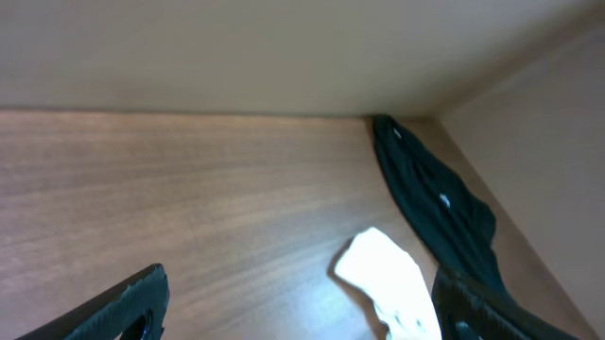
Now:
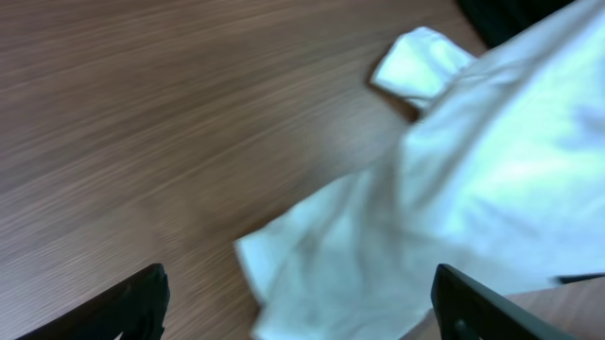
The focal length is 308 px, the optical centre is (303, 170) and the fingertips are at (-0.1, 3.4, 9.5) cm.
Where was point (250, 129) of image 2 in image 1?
[232, 313]
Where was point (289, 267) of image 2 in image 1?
out of view
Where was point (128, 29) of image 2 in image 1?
[150, 221]
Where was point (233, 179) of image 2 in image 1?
out of view
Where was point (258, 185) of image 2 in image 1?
out of view
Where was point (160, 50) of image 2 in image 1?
[171, 239]
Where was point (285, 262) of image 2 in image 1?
out of view
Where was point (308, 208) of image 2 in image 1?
out of view
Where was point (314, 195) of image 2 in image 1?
out of view
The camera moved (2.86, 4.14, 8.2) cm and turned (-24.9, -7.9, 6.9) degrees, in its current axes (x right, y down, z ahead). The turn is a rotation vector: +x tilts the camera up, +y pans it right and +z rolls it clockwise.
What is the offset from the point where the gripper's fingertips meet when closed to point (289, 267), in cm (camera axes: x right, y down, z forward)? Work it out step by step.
Match in image 1: out of view, so can't triangulate
Depth by eye ~ 23.5 cm
Right of the camera = (x - centre x) * depth / focal length = (289 - 303) * 23.5 / 308 = -1.1 cm
Down from the camera = (y - centre y) * depth / focal length = (267 - 170) * 23.5 / 308 = 7.4 cm
From the fingertips = (right, down, depth) - fingertips = (-1.1, 7.4, 23.5) - (-0.1, 3.4, 9.5) = (-1.0, 4.0, 14.0) cm
Between the fingers? no
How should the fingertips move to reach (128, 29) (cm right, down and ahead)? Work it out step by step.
Match in image 1: (150, 221)
Lens distortion: small
Without the rotation = (150, 221) rotated by (24.9, 7.9, -6.9) degrees = (198, 101)
Parallax in y = 101 - 29 = 72 px
Pixels from centre = 101 - 170 = -69 px
Depth = (focal length * move down - pixels from centre * move ahead) / parallax = (308 * 4.14 - (-69) * 8.2) / 72 = (1275.12 - (-565.8)) / 72 = 1840.92 / 72 = 25.6 cm
Right of the camera ~ -14.7 cm
Down from the camera ~ -11.9 cm
From the fingertips = (right, down, depth) - fingertips = (-14.7, -11.9, 25.6) - (-0.1, 3.4, 9.5) = (-14.6, -15.3, 16.1) cm
Between the fingers? no
